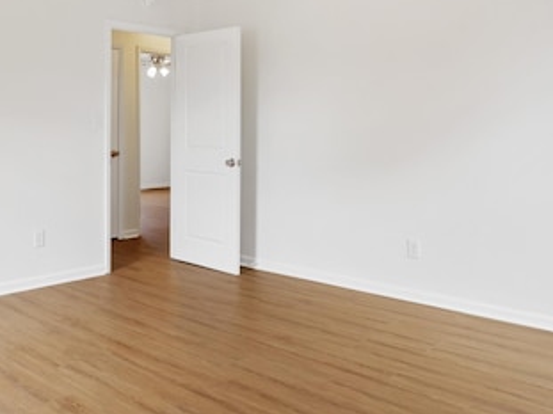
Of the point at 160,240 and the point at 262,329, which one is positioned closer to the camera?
the point at 262,329

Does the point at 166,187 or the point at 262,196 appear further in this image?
the point at 166,187

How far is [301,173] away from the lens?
4966 millimetres

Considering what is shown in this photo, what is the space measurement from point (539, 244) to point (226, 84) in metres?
2.62

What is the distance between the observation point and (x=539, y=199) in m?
3.87

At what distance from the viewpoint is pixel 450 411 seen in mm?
2685

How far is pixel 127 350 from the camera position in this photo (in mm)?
3170

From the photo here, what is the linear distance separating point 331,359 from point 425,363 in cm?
48

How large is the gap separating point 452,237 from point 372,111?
1.08 metres

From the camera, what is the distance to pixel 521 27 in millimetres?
3870

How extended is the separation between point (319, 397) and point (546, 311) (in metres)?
1.84

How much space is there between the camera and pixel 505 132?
397 centimetres

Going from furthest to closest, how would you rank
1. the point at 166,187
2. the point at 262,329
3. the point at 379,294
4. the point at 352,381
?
the point at 166,187, the point at 379,294, the point at 262,329, the point at 352,381

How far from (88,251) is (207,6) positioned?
254 centimetres

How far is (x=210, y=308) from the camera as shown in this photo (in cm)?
405

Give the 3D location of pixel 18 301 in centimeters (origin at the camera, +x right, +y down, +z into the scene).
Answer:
(-184, 67, 400)

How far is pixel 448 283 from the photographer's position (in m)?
4.26

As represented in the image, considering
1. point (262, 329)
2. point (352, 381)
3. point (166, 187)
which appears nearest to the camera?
point (352, 381)

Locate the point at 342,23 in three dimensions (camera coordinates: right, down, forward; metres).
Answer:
(0.48, -1.41, 4.66)

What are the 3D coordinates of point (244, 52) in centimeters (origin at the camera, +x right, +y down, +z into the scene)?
(-30, -138, 528)

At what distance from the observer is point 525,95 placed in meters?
3.88

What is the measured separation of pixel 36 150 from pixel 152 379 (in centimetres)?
234

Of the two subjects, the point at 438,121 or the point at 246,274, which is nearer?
the point at 438,121
